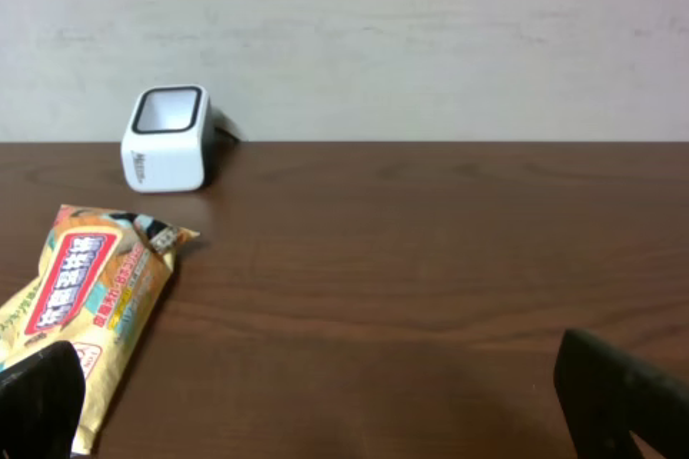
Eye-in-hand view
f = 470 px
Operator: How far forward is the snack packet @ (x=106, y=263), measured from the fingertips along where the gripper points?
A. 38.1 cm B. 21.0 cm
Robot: B
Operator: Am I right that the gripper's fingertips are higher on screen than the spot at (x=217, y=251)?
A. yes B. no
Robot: B
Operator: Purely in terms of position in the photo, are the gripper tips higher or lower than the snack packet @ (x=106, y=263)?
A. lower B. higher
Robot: A
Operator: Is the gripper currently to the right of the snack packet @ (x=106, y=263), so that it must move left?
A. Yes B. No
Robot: A
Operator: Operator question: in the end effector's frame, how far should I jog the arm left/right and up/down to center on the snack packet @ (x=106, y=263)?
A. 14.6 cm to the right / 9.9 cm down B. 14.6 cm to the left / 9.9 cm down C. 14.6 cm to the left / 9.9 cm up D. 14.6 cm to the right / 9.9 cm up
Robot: B
